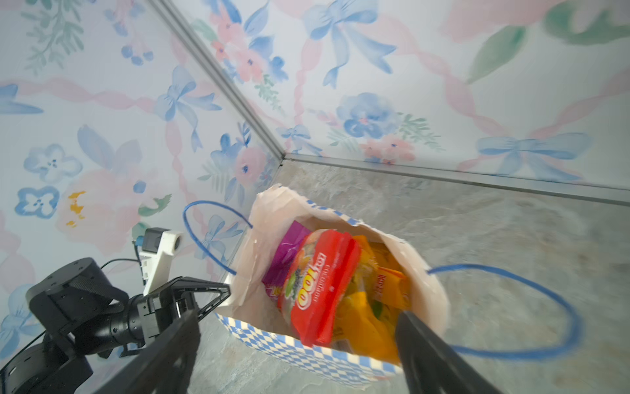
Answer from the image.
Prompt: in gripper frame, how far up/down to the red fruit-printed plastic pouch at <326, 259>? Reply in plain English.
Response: You'd move 109 millimetres down.

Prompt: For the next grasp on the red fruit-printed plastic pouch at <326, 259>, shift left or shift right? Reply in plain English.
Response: right

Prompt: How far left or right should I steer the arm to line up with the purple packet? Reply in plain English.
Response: From here, 26 millimetres to the left.

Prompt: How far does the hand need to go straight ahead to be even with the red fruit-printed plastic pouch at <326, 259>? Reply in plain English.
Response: Around 162 millimetres to go.

